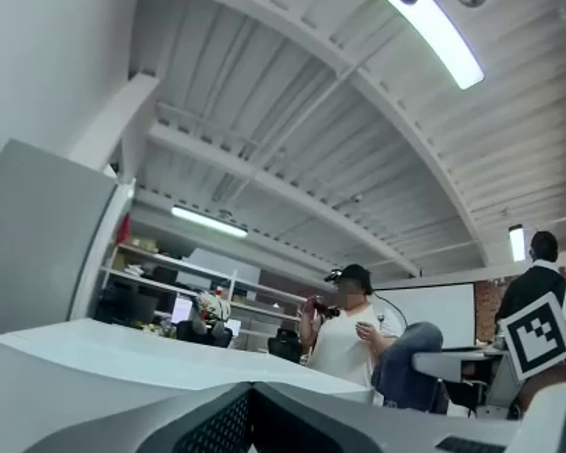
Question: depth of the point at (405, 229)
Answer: That's 3.47 m.

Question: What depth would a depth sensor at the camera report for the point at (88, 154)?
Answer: It's about 1.09 m away.

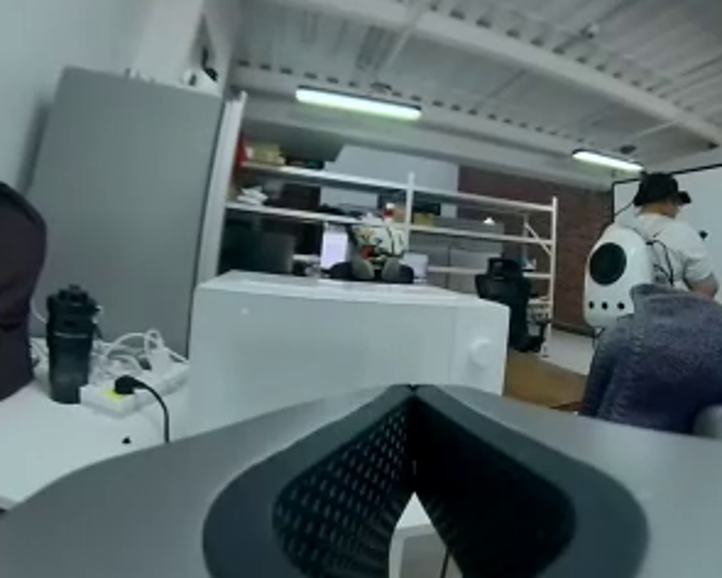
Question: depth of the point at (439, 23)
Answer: That's 2.24 m.

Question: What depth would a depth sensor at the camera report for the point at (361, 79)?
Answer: It's about 3.61 m away.

